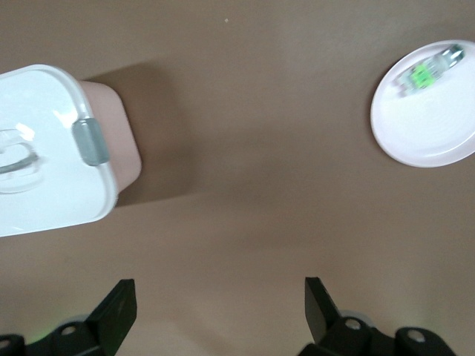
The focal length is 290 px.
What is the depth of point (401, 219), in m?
0.51
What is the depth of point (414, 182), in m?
0.48
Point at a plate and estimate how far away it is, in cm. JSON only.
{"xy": [424, 129], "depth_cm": 45.5}
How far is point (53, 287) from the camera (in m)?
0.73
